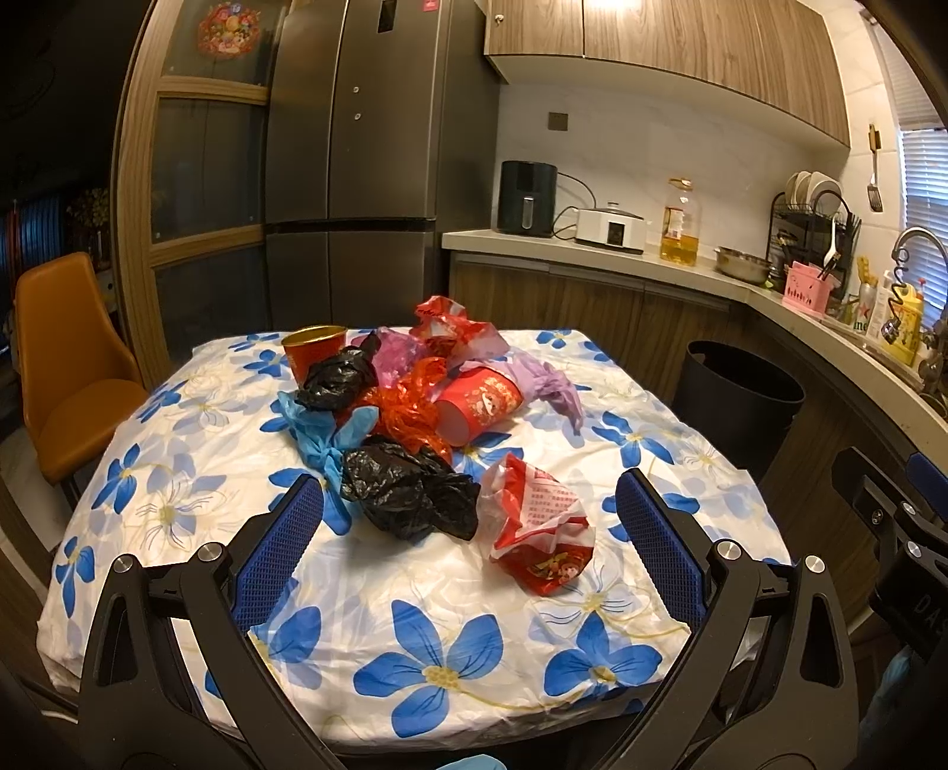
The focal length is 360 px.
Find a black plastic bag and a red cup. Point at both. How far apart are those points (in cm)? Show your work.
Black plastic bag: pixel (409, 496), depth: about 22.1 cm
Red cup: pixel (481, 397), depth: about 35.1 cm
Difference across the image: about 7.6 cm
Depth difference = 35.1 - 22.1 = 13.0 cm
Distance = sqrt(difference across the image^2 + depth difference^2) = sqrt(7.6^2 + 13.0^2) = 15.1 cm
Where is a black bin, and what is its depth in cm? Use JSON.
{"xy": [742, 402], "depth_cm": 37.0}
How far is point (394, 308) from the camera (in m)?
1.082
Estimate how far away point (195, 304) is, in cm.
98.1
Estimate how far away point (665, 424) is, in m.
0.420
